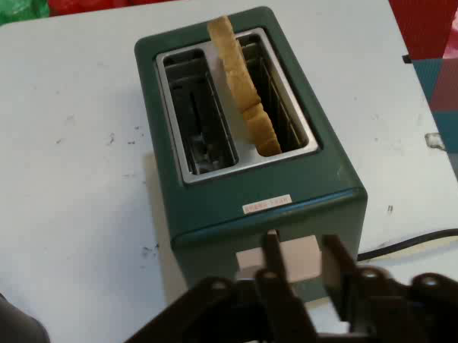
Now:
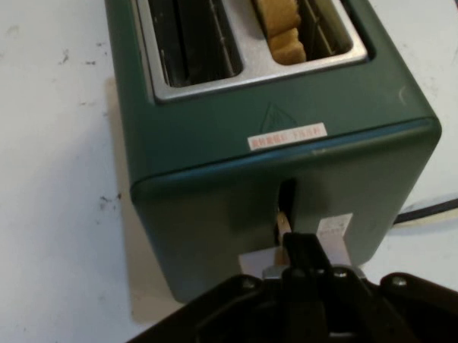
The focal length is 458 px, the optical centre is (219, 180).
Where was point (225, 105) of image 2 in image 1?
[228, 185]
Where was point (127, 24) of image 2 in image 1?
[163, 133]
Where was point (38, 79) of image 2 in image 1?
[91, 157]
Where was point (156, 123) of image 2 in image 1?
[185, 198]
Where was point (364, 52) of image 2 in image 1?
[316, 145]
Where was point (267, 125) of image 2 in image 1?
[254, 197]
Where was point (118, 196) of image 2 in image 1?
[157, 246]
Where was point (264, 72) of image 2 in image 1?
[253, 162]
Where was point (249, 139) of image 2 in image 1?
[243, 206]
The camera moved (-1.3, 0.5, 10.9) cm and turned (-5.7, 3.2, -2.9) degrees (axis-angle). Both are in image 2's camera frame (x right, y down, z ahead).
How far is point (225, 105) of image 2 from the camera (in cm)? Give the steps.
Match in image 1: (228, 185)
Lens distortion: small
Without the rotation = (228, 185) rotated by (5.7, -3.2, 2.9) degrees = (203, 139)
Shift in y = 139 - 105 = 34 px
Pixels from centre = 139 - 180 = -41 px
Depth = (focal length · move down - pixels from centre · move ahead) / shift = (458 · 0.5 - (-41) · 10.9) / 34 = (229 - (-446.9)) / 34 = 675.9 / 34 = 19.9 cm
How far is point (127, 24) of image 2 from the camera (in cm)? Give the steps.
Match in image 1: (163, 133)
Lens distortion: small
Without the rotation = (163, 133) rotated by (5.7, -3.2, 2.9) degrees = (139, 82)
Shift in y = 82 - 24 = 58 px
Pixels from centre = 82 - 180 = -98 px
Depth = (focal length · move down - pixels from centre · move ahead) / shift = (458 · 0.5 - (-98) · 10.9) / 58 = (229 - (-1068.2)) / 58 = 1297.2 / 58 = 22.4 cm
